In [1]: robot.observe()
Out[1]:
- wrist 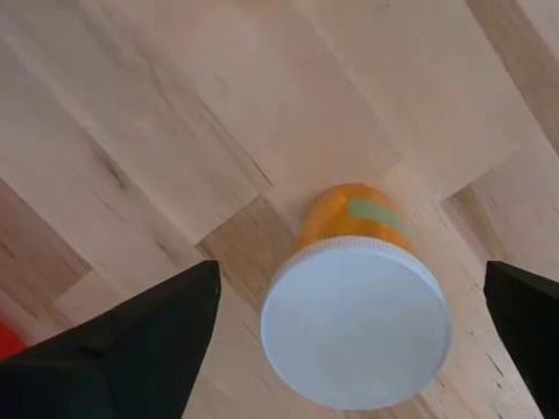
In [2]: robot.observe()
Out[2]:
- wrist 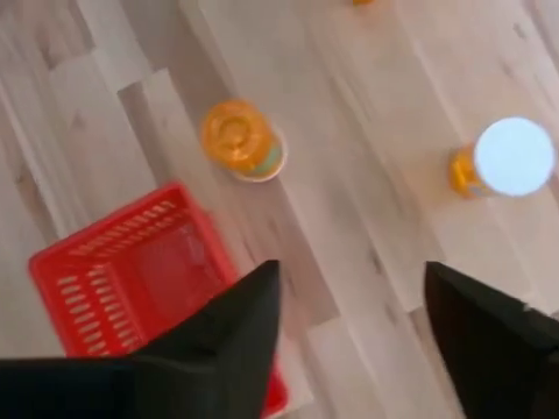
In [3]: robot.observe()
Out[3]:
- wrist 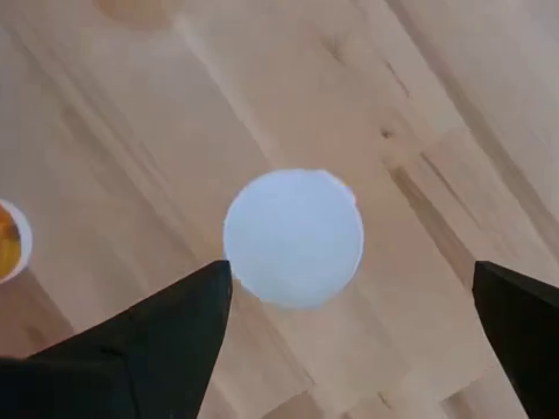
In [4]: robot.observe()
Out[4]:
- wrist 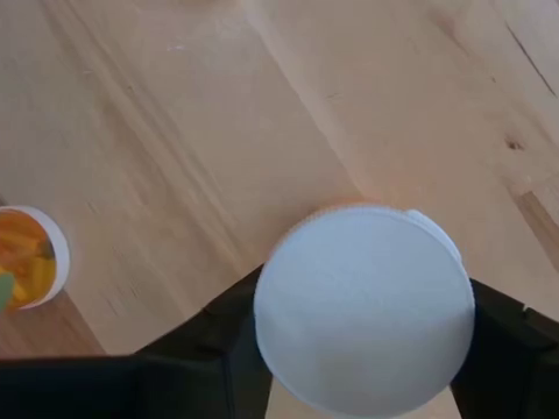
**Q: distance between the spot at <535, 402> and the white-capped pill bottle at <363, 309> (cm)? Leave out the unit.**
3.2

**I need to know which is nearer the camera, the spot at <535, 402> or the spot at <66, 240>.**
spot at <535, 402>

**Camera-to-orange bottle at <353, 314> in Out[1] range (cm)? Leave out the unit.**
8.3

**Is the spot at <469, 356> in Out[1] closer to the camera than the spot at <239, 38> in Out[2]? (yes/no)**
Yes.

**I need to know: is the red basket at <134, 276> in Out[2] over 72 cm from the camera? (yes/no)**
No.

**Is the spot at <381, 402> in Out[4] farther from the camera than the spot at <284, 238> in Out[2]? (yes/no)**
No.

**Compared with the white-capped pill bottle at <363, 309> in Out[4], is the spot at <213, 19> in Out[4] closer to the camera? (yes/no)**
No.

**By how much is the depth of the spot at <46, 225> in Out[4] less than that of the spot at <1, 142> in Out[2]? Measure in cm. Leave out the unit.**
15.3

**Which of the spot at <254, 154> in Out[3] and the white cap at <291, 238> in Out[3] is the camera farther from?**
spot at <254, 154> in Out[3]

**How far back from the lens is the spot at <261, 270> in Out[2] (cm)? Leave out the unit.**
9.9

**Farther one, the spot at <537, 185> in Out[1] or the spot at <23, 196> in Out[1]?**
spot at <23, 196> in Out[1]

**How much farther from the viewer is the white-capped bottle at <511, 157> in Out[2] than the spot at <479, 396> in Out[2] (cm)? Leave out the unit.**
12.6

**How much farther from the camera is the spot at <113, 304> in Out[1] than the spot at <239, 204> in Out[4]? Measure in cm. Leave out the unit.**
2.6

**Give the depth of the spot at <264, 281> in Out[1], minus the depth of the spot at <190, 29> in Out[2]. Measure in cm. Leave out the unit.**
-14.4

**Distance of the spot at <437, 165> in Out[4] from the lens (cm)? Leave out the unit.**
13.0

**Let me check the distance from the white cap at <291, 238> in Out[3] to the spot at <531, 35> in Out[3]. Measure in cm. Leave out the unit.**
15.0

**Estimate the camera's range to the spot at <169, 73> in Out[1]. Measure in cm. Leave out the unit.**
14.0

